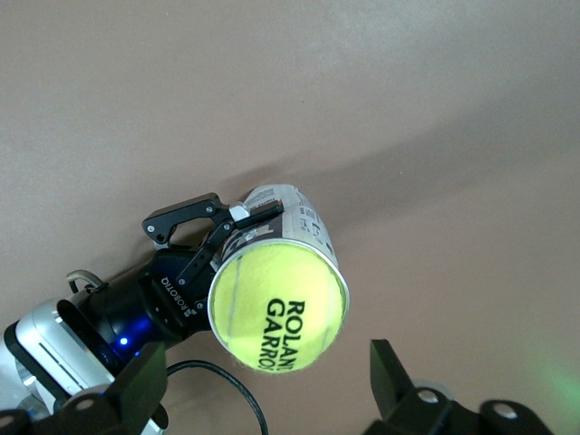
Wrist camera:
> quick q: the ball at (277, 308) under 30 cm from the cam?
yes
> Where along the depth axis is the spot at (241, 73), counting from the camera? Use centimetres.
Looks like 34.5 cm.
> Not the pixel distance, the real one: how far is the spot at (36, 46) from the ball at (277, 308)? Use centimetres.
34.4 cm or so.
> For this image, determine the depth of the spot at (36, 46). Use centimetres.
32.6 cm from the camera.
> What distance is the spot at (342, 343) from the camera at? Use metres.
Somewhere near 0.448 m.
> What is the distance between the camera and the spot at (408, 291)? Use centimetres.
Close to 43.1 cm.
